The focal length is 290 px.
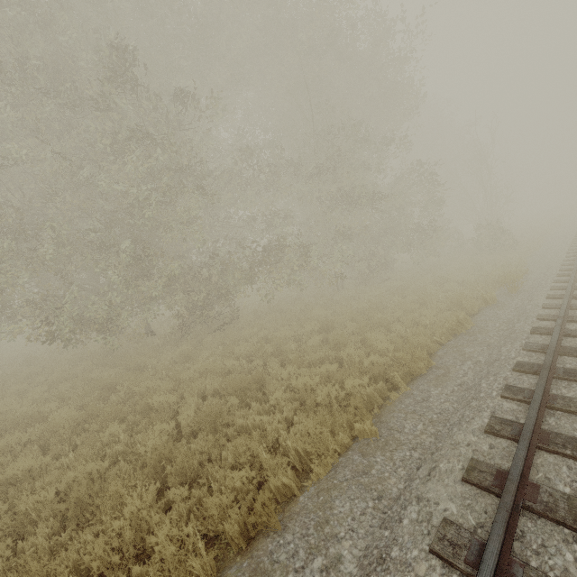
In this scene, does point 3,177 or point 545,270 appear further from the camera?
point 545,270

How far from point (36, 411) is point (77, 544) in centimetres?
587

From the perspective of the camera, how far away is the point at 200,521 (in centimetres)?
407

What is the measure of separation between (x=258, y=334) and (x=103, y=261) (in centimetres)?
729

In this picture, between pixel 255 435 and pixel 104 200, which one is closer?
pixel 255 435

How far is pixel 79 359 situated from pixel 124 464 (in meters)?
9.40

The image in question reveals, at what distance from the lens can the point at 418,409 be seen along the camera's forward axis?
5.05 metres

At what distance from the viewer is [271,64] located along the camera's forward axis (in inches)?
598

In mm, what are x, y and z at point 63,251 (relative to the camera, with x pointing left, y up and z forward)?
(8095, 1347, 10383)

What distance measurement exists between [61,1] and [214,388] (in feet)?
44.0

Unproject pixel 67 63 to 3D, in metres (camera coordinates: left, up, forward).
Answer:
(6.64, 6.75, 8.66)

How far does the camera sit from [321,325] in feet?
37.4

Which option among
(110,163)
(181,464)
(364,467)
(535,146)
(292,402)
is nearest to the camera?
(364,467)

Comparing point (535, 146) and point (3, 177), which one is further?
point (535, 146)

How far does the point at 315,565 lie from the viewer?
117 inches

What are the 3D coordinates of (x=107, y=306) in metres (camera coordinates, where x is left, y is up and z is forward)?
(6.81, -0.66, 10.88)

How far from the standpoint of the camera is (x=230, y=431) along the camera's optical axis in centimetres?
595

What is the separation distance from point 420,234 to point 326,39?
36.2ft

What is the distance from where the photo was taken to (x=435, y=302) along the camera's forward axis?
441 inches

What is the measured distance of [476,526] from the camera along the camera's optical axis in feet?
9.57

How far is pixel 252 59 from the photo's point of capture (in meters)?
14.7

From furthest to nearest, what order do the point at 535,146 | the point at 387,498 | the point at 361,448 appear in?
the point at 535,146, the point at 361,448, the point at 387,498
